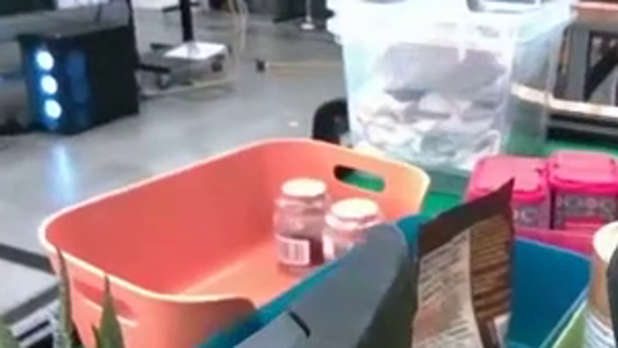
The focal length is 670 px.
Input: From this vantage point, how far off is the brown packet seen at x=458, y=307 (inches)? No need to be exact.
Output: 10 inches.
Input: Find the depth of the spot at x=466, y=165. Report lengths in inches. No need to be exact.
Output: 23 inches.
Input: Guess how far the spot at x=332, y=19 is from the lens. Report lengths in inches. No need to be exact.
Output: 24 inches.
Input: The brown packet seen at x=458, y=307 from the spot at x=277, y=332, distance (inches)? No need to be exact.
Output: 8 inches.
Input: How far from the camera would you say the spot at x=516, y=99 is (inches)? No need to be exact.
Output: 22 inches.
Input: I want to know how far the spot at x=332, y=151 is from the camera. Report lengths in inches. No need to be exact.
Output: 19 inches.
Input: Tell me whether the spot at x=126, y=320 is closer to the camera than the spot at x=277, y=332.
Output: No.
